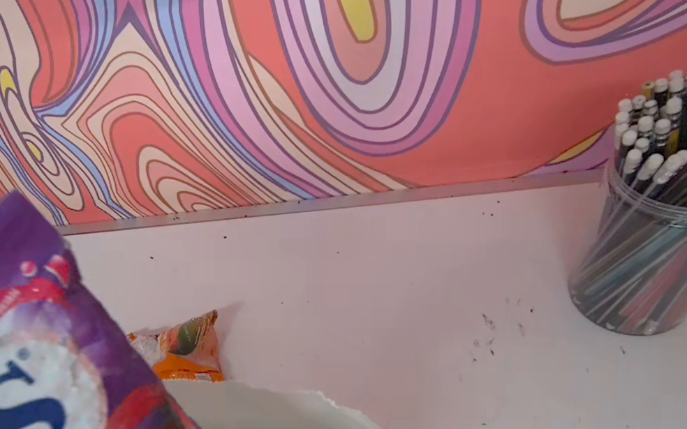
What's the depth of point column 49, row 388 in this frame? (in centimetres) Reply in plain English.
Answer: Point column 49, row 388 has a depth from the camera of 9.3 centimetres.
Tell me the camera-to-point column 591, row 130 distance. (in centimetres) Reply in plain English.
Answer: Along the camera's viewing axis, point column 591, row 130 is 57.2 centimetres out.
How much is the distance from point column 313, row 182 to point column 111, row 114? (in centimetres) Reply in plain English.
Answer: The real-world distance between point column 313, row 182 and point column 111, row 114 is approximately 27.6 centimetres.
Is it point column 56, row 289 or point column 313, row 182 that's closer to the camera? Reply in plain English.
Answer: When point column 56, row 289 and point column 313, row 182 are compared by distance to the camera, the closer is point column 56, row 289.
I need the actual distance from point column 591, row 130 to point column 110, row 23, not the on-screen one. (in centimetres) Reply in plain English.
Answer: The vector from point column 591, row 130 to point column 110, row 23 has a length of 52.0 centimetres.
